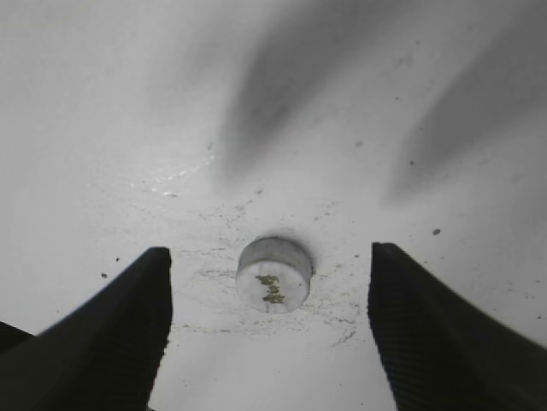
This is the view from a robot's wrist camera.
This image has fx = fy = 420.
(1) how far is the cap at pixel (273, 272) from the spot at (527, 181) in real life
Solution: 3.5 inches
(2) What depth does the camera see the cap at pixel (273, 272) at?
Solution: 6.1 inches
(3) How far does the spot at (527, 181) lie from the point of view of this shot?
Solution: 5.2 inches
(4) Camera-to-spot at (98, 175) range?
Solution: 6.2 inches
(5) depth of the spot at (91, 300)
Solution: 3.5 inches
